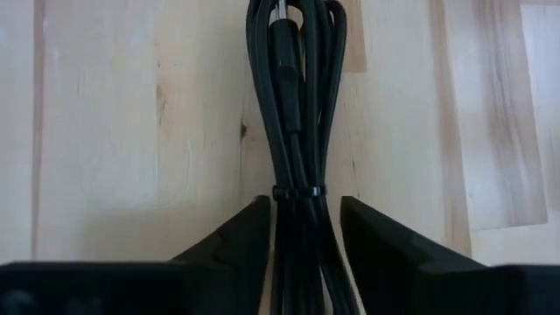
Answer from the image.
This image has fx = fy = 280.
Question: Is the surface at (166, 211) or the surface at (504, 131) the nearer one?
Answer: The surface at (166, 211)

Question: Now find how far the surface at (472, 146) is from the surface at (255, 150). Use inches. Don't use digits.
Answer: Four inches

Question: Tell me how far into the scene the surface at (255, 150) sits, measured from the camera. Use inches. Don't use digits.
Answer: Five inches

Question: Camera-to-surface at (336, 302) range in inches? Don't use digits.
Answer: Four inches

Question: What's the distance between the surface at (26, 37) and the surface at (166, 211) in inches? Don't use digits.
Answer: Three inches

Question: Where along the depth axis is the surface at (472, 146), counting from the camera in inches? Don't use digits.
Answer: Five inches

